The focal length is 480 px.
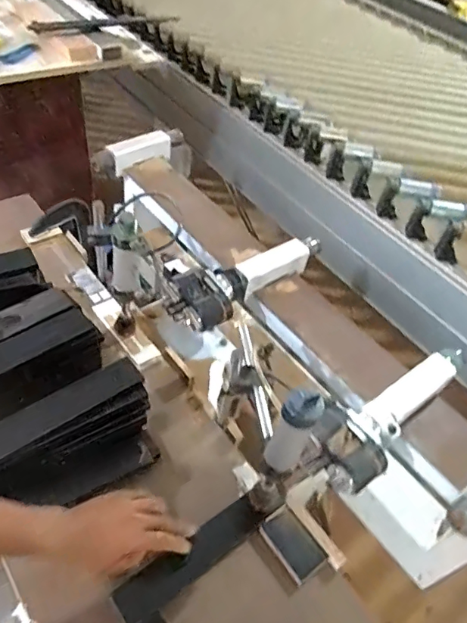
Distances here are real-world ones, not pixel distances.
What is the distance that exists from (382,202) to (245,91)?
750mm

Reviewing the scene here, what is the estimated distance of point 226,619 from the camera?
2.228 feet

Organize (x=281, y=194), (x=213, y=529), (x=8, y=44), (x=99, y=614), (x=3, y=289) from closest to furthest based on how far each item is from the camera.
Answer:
1. (x=99, y=614)
2. (x=213, y=529)
3. (x=3, y=289)
4. (x=8, y=44)
5. (x=281, y=194)

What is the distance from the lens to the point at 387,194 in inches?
56.14

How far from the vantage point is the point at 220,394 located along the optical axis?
77.7 cm

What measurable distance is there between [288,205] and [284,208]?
0.079 feet

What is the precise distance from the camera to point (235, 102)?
1868mm

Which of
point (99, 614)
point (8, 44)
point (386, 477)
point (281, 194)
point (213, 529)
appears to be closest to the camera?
point (99, 614)

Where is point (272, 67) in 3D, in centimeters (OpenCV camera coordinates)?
(15.7, -99.3, 196.8)

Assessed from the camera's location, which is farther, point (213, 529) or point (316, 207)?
point (316, 207)

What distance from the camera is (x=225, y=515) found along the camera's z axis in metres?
0.752

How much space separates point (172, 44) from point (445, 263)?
1469 mm

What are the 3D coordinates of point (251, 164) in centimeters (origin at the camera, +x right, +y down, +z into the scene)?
(7.3, -58.8, 193.2)

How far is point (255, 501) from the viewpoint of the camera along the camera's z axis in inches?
29.82

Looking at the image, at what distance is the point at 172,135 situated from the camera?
1.557m

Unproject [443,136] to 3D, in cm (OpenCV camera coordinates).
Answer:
(83.3, -69.4, 191.7)

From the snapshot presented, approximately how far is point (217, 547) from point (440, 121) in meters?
1.949

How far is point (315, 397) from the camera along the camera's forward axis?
22.73 inches

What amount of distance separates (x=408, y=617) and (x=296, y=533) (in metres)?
1.008

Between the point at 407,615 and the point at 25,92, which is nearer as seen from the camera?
the point at 407,615

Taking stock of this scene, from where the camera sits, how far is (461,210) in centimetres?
132.4

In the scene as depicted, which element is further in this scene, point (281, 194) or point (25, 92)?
point (281, 194)

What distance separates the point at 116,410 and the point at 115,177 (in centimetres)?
86.7
